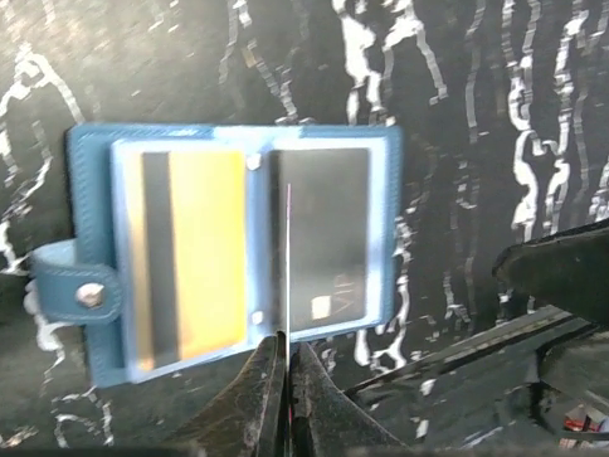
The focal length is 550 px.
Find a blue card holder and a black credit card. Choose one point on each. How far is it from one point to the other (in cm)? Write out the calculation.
Blue card holder: pixel (232, 244), depth ≈ 23.4 cm
Black credit card: pixel (321, 173), depth ≈ 24.9 cm
Difference across the image ≈ 5.2 cm
Depth difference = 24.9 - 23.4 = 1.5 cm
Total distance = √(difference across the image² + depth difference²) = √(5.2² + 1.5²) = 5.4 cm
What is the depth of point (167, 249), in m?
0.21
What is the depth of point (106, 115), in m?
0.20
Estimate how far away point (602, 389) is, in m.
0.15
